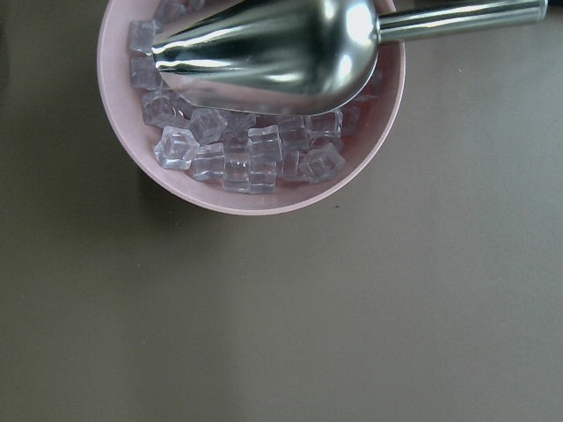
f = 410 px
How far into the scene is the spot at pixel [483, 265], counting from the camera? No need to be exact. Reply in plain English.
In this image, the depth of the spot at pixel [483, 265] is roughly 37 centimetres.
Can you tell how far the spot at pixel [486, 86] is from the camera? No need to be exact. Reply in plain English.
From the lens, the spot at pixel [486, 86] is about 36 centimetres away.
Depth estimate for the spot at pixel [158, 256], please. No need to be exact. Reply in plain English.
The spot at pixel [158, 256] sits 36 centimetres from the camera.
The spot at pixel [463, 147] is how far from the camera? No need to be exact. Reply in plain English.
From the lens, the spot at pixel [463, 147] is about 36 centimetres away.
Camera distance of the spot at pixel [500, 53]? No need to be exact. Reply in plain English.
From the lens, the spot at pixel [500, 53] is about 36 centimetres away.
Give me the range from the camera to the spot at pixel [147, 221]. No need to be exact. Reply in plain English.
From the look of it, the spot at pixel [147, 221] is 36 centimetres from the camera.
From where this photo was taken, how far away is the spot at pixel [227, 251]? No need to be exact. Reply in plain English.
The spot at pixel [227, 251] is at a depth of 36 centimetres.
